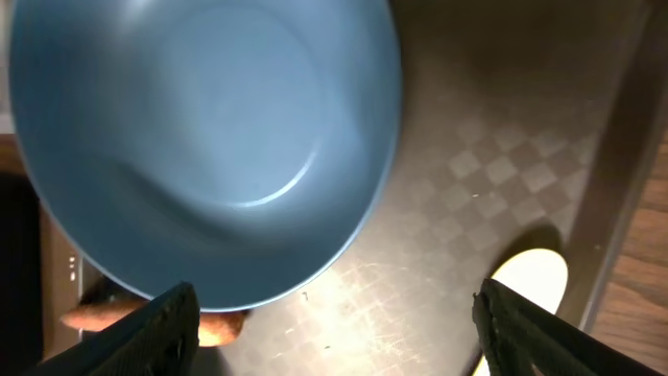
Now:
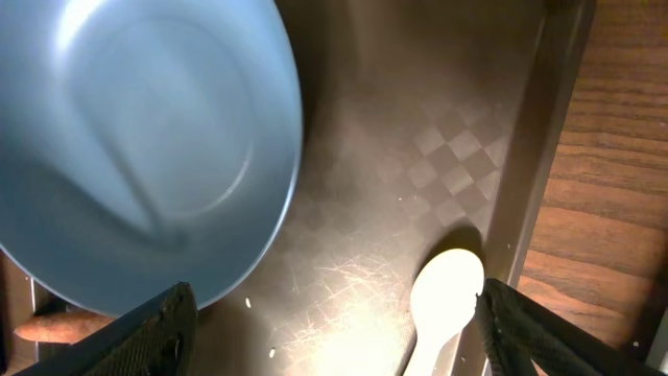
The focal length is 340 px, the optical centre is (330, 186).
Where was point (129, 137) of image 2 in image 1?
[190, 125]
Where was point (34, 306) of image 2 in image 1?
[81, 293]
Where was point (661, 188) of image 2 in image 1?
out of view
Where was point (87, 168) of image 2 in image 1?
[144, 156]
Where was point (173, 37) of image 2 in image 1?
[244, 23]
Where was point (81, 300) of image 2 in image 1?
[143, 289]
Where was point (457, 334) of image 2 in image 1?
hidden
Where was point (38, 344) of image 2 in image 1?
[82, 332]
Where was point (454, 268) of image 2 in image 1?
[535, 269]
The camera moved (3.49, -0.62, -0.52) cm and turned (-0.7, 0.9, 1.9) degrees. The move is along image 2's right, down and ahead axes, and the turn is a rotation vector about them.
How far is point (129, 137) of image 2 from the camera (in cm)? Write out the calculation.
Match in image 1: (190, 125)
Lens distortion: small
With the camera's turn undone = (190, 125) rotated by (0.7, -0.9, -1.9) degrees = (181, 125)
Shift in x = 181 - 129 = 52 px
Pixels from centre = 181 - 330 = -149 px
Depth = (focal length * move right - pixels from centre * move ahead) / shift = (340 * 3.49 - (-149) * (-0.52)) / 52 = (1186.6 - 77.48) / 52 = 1109.12 / 52 = 21.3 cm
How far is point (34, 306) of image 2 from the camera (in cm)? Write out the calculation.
Match in image 1: (81, 293)
Lens distortion: small
With the camera's turn undone = (81, 293) rotated by (0.7, -0.9, -1.9) degrees = (77, 298)
Shift in x = 77 - 34 = 43 px
Pixels from centre = 77 - 330 = -253 px
Depth = (focal length * move right - pixels from centre * move ahead) / shift = (340 * 3.49 - (-253) * (-0.52)) / 43 = (1186.6 - 131.56) / 43 = 1055.04 / 43 = 24.5 cm
